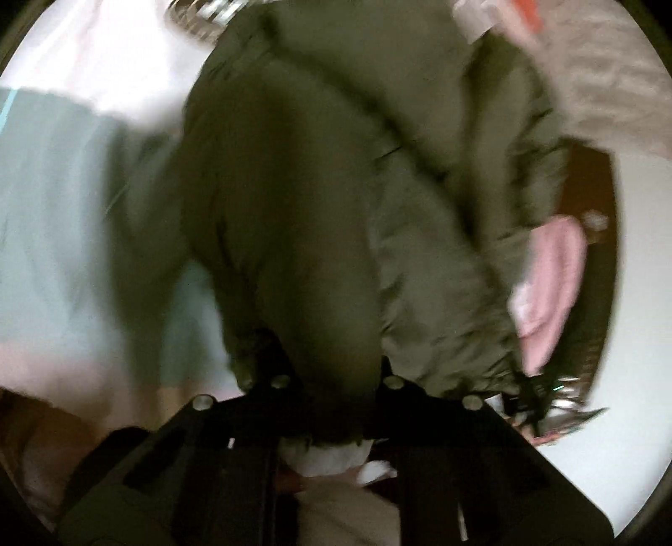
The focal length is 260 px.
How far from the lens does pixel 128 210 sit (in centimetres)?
9.3

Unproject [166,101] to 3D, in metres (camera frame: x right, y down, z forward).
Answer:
(-0.086, -0.084, 0.089)

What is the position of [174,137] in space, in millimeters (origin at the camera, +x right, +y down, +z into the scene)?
(-80, -65, 98)

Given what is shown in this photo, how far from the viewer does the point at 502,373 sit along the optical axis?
0.296m

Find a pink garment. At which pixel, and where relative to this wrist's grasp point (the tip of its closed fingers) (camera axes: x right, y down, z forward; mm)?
(551,286), offset (859, 38, 636)

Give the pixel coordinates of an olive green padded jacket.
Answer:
(337,189)

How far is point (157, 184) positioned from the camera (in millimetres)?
98

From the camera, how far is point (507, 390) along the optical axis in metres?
0.292

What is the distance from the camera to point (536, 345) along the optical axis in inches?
30.00

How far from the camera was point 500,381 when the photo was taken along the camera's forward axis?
0.957 feet

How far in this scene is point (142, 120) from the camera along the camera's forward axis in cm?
8.3

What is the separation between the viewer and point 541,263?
80.3 centimetres
